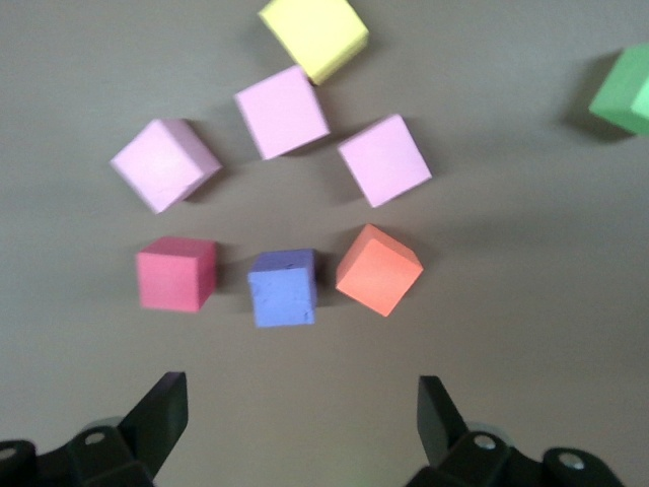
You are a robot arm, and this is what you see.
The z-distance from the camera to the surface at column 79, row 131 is 16.0 in.
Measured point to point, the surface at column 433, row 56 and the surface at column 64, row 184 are 16.1 in apart.
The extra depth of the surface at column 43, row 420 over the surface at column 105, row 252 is 3.0 in.
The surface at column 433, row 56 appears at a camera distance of 14.7 in.
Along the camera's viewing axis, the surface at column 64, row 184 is 16.7 in out.
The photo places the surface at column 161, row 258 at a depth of 15.1 in.
